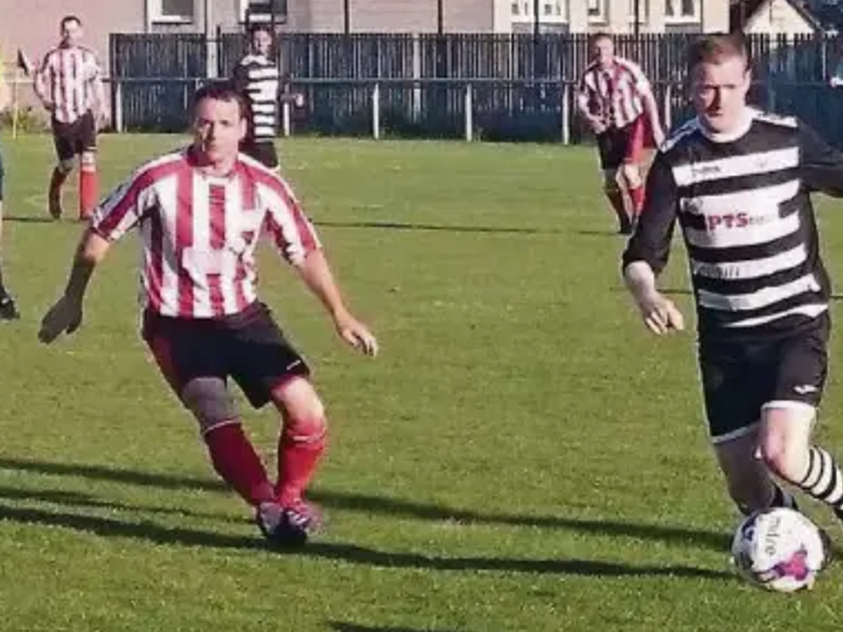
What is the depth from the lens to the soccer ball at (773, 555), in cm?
851.6
